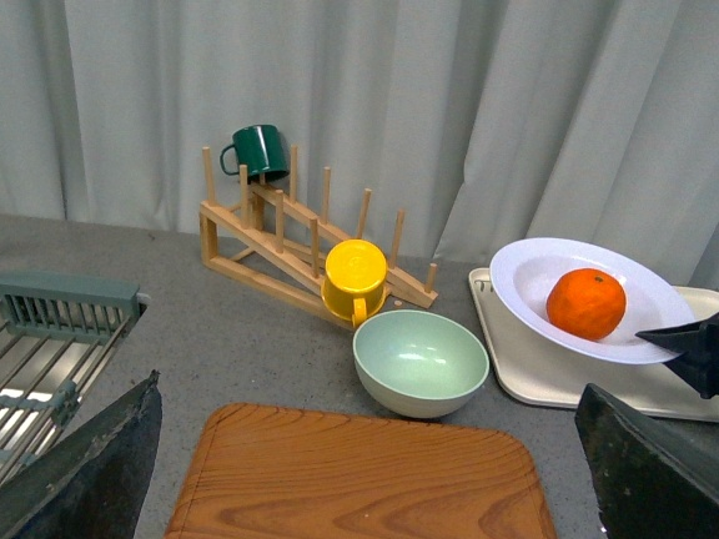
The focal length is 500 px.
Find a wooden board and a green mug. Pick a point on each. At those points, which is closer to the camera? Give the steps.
Wooden board: at (301, 504), depth: about 40.7 cm
Green mug: at (257, 146), depth: about 70.2 cm
Comparison: 40.7 < 70.2
Answer: wooden board
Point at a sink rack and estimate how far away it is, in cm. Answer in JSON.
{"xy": [51, 330], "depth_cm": 68.6}
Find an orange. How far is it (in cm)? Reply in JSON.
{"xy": [587, 302], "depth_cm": 53.4}
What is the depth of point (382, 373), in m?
0.549
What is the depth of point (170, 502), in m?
0.409
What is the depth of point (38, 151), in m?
0.777
